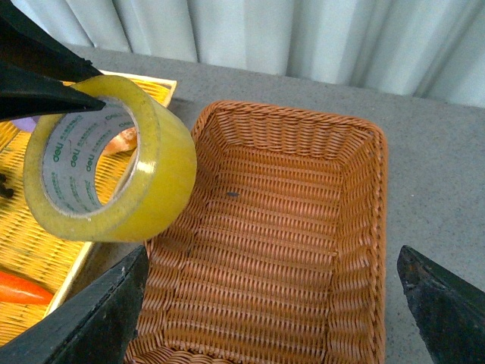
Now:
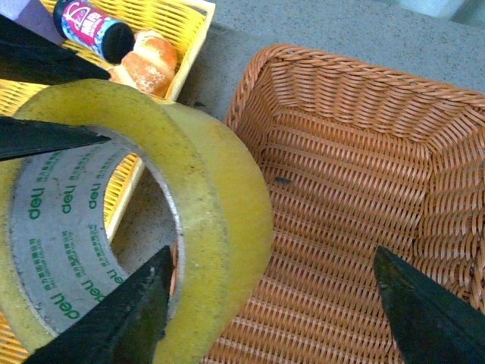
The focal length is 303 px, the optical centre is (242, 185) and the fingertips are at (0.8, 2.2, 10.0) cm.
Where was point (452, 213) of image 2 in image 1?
[356, 200]
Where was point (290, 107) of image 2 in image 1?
[236, 145]
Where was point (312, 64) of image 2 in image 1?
[245, 110]
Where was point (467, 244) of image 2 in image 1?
[366, 215]
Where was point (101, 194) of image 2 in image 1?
[94, 164]
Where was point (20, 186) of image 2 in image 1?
[51, 138]
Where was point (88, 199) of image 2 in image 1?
[86, 164]
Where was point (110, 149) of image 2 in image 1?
[102, 129]
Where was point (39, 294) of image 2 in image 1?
[55, 198]
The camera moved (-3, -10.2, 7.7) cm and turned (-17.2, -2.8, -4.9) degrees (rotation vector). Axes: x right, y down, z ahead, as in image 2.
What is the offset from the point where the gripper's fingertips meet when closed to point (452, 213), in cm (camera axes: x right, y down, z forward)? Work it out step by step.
Same point in image 1: (356, 200)
Lens distortion: small
Without the rotation = (356, 200) rotated by (17.2, 2.8, 4.9) degrees = (379, 118)
Disparity in y = 118 - 213 = -95 px
Pixels from centre = 118 - 185 = -67 px
Depth = (focal length * move down - pixels from centre * move ahead) / disparity = (303 * (-10.2) - (-67) * 7.7) / (-95) = (-3090.6 - (-515.9)) / (-95) = -2574.7 / (-95) = 27.1 cm
Right of the camera ~ 19.0 cm
Down from the camera ~ 2.5 cm
From the fingertips = (right, down, depth) - fingertips = (19.0, 2.5, 27.1) - (0.8, 2.2, 10.0) = (18.2, 0.3, 17.1) cm
Would closing now pinch that exact spot? no
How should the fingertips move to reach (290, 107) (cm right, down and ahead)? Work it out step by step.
Same point in image 1: (236, 145)
Lens distortion: small
Without the rotation = (236, 145) rotated by (17.2, 2.8, 4.9) degrees = (259, 46)
Disparity in y = 46 - 107 = -61 px
Pixels from centre = 46 - 185 = -139 px
Depth = (focal length * move down - pixels from centre * move ahead) / disparity = (303 * (-10.2) - (-139) * 7.7) / (-61) = (-3090.6 - (-1070.3)) / (-61) = -2020.3 / (-61) = 33.1 cm
Right of the camera = (x - centre x) * depth / focal length = (290 - 242) * 33.1 / 303 = 5.2 cm
Down from the camera = (y - centre y) * depth / focal length = (107 - 185) * 33.1 / 303 = -8.5 cm
From the fingertips = (right, down, depth) - fingertips = (5.2, -8.5, 33.1) - (0.8, 2.2, 10.0) = (4.4, -10.7, 23.1) cm
Would closing now pinch that exact spot? no
